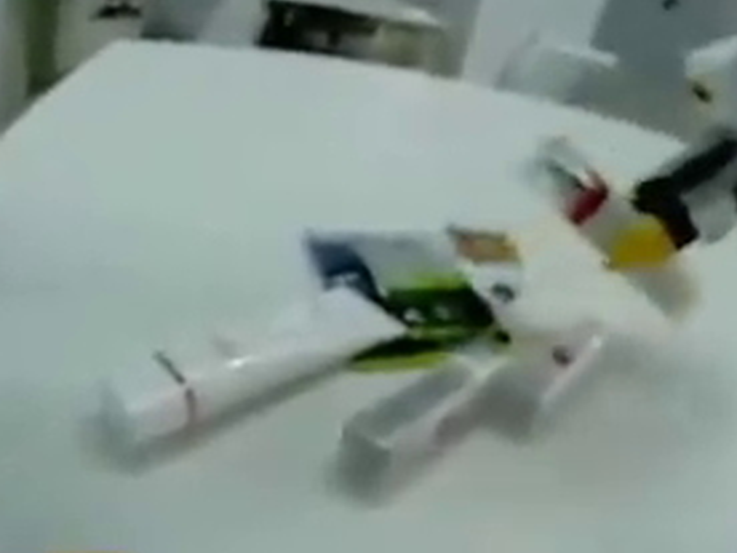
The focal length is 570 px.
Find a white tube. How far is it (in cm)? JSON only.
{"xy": [193, 383], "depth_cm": 25.4}
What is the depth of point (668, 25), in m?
3.044
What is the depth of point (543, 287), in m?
0.484
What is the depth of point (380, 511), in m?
0.259
